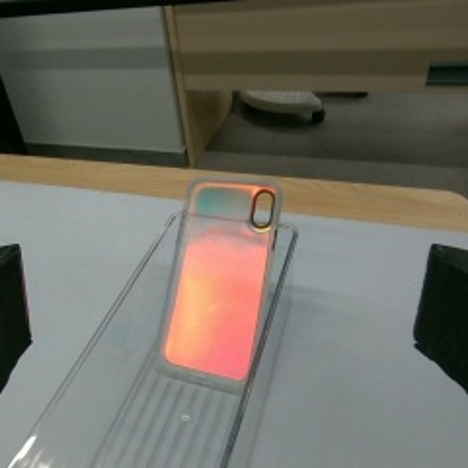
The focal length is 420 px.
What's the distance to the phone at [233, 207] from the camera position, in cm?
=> about 31.8 cm
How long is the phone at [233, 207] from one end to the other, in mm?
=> about 149 mm
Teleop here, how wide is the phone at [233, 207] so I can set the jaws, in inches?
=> about 2.7 in
